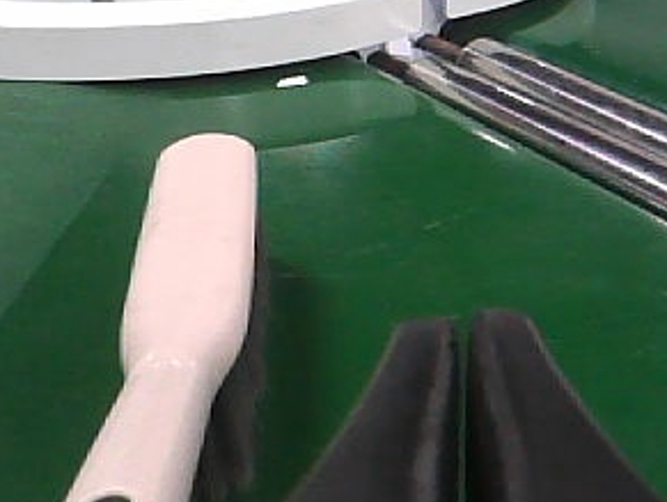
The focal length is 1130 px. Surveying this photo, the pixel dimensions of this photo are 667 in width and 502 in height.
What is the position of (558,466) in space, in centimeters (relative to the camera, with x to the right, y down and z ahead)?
(1.7, 1.6, 8.7)

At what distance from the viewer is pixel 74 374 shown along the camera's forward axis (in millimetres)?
415

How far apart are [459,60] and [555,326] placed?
0.914 ft

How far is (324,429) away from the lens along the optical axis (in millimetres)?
383

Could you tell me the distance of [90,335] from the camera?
17.11 inches

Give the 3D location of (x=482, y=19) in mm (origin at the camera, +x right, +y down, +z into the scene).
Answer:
(98, -153, 735)

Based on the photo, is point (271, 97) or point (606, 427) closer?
point (606, 427)

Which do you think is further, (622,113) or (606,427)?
(622,113)

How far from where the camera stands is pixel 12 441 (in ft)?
1.268

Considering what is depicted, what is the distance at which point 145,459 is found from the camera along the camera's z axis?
25.5 centimetres

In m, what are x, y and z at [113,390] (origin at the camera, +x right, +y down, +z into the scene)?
(-0.074, 0.047, 0.406)

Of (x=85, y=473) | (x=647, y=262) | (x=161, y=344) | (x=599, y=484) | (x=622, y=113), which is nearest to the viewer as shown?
(x=599, y=484)

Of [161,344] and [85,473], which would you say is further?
[161,344]

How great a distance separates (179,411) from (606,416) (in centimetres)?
16.0

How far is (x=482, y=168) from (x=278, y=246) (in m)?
0.114

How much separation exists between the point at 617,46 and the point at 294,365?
370mm

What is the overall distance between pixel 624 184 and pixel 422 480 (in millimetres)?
456

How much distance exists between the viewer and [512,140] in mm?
565

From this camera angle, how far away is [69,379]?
412 millimetres

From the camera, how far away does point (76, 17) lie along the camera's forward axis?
0.628 metres

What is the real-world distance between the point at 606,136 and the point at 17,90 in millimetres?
316

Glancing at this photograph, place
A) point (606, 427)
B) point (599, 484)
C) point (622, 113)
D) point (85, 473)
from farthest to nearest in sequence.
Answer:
point (622, 113) → point (606, 427) → point (85, 473) → point (599, 484)

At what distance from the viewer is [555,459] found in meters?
0.087
